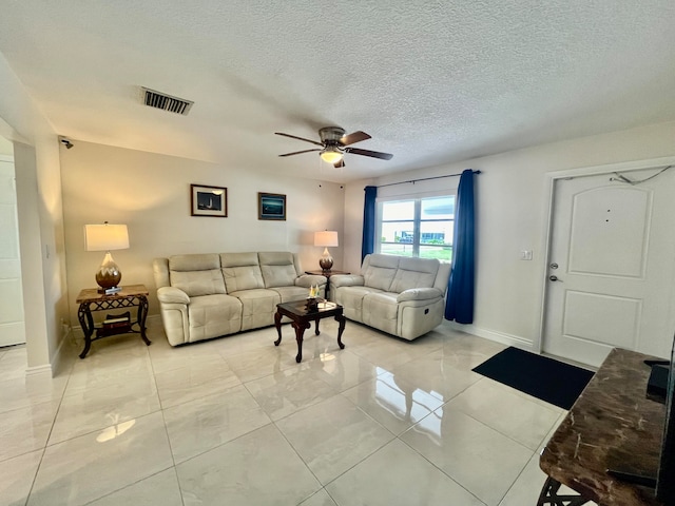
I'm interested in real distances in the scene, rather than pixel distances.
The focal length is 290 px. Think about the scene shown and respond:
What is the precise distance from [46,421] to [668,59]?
4.49 m

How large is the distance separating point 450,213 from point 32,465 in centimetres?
461

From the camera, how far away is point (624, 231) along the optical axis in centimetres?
274

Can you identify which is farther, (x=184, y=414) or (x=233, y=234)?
(x=233, y=234)

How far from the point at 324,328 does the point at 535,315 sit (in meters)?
2.57

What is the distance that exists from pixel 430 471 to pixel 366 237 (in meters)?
3.90

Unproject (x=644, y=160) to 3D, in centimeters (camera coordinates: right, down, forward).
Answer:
(279, -84, 259)

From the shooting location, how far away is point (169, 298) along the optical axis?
125 inches

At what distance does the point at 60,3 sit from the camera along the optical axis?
1338mm

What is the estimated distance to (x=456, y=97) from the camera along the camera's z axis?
214cm

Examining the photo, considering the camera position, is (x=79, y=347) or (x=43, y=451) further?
(x=79, y=347)

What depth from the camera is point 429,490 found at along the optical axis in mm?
1499

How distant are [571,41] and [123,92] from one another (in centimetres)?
293

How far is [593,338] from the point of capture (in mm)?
2941

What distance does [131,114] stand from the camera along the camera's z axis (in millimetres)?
2570

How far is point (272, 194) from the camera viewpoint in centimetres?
485

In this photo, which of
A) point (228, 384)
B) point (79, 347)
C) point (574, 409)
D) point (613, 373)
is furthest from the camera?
point (79, 347)

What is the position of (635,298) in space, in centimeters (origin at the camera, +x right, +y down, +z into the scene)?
(282, 43, 270)

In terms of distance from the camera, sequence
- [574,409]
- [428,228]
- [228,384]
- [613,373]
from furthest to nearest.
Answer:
[428,228], [228,384], [613,373], [574,409]

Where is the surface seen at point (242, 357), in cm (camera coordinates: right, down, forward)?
(-100, 110, 298)

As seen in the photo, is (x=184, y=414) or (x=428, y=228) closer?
(x=184, y=414)

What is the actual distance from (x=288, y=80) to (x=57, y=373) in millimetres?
3215

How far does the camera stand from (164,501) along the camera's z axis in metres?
1.41
